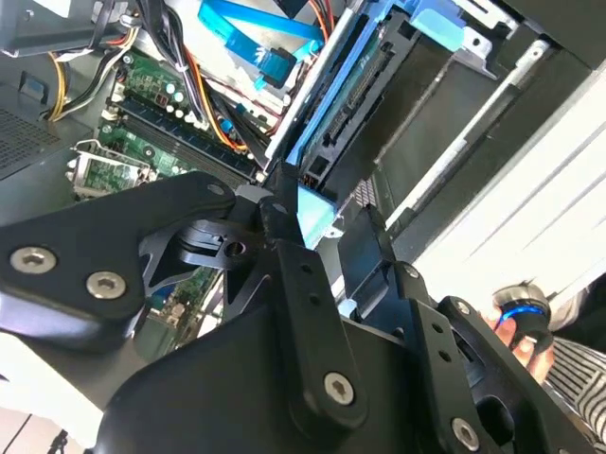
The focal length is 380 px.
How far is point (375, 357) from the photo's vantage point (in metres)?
0.086

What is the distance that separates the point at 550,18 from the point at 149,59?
30.0 centimetres

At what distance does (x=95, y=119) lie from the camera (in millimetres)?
364

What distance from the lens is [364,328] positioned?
9.3 cm

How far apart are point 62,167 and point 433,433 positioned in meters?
0.378

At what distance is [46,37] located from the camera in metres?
0.219

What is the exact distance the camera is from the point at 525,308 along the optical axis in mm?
413

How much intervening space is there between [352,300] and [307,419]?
74 millimetres

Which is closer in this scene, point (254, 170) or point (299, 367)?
point (299, 367)

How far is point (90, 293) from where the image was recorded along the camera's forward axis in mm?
65

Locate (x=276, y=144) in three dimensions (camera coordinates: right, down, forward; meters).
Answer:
(-0.015, -0.046, 0.215)

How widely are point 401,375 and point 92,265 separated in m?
0.069

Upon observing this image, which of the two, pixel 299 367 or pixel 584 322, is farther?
pixel 584 322

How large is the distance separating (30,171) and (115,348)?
30.0 cm

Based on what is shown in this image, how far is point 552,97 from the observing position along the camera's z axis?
0.165 meters

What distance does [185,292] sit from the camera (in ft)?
1.491

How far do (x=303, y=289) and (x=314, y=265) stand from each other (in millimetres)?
11

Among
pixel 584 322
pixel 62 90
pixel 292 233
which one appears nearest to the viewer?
pixel 292 233

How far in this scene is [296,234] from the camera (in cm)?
11.2

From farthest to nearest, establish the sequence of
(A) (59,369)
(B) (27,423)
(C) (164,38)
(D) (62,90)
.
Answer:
(B) (27,423)
(D) (62,90)
(C) (164,38)
(A) (59,369)

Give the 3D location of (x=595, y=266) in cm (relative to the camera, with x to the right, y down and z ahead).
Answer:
(32.1, 4.6, 40.6)

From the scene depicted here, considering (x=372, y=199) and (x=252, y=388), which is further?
(x=372, y=199)

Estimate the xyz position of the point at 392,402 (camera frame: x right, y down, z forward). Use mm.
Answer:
(19, 37, 77)
